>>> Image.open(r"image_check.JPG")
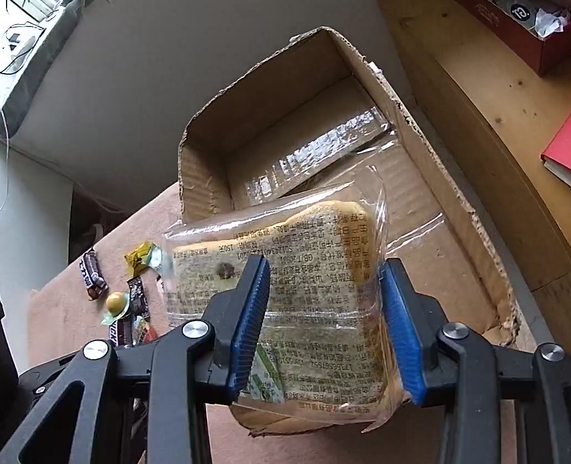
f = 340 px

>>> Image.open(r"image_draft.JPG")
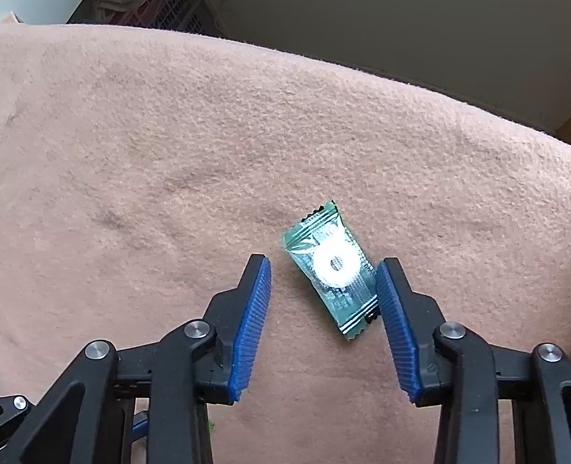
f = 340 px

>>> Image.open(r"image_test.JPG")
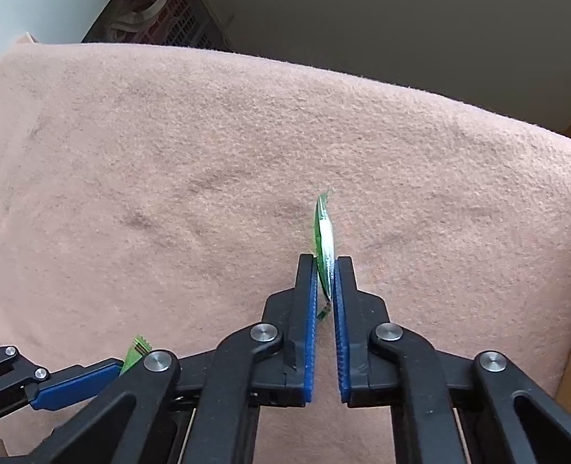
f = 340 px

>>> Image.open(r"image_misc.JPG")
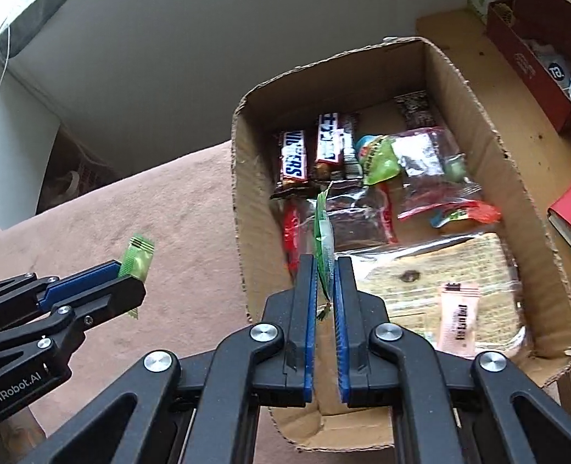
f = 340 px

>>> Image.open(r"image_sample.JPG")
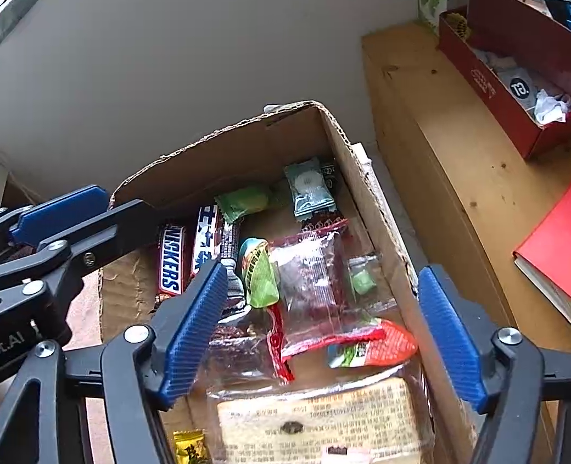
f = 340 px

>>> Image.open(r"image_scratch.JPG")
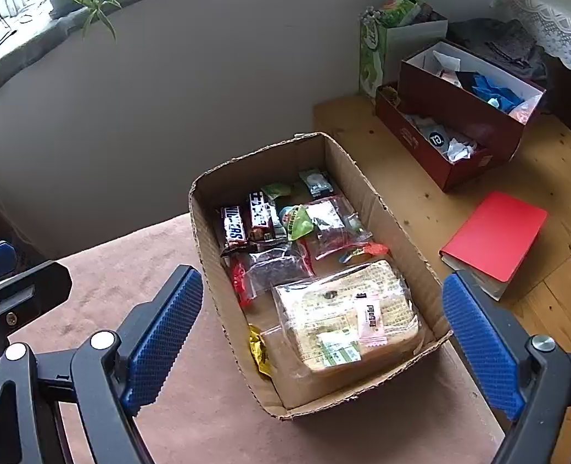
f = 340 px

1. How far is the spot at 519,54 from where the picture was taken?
0.65 m
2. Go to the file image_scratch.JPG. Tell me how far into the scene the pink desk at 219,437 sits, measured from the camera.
0.27 m
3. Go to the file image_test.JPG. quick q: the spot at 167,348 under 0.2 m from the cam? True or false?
true
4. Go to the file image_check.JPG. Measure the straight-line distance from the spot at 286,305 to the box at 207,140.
0.23 m
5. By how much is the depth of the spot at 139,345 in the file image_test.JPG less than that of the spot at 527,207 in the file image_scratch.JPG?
0.41 m
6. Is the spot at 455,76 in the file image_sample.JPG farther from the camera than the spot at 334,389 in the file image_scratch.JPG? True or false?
true
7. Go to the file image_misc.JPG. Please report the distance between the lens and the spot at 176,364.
0.07 m
